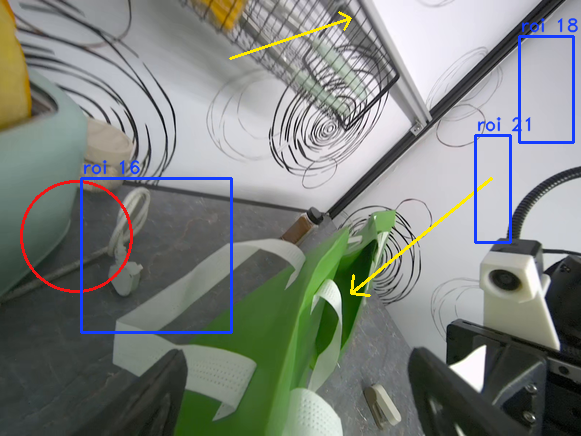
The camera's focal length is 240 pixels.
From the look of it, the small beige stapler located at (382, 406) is 0.440 m from the camera.
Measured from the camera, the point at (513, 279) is 0.189 m away.
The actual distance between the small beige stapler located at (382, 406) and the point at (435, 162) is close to 0.633 m.
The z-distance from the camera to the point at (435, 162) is 0.742 m.
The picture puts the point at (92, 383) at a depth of 0.242 m.
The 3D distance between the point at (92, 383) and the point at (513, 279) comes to 0.391 m.
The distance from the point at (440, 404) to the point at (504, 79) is 0.888 m.
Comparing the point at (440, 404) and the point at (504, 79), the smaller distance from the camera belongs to the point at (440, 404).
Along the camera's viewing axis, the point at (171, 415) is 0.085 m out.
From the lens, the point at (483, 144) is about 0.670 m away.
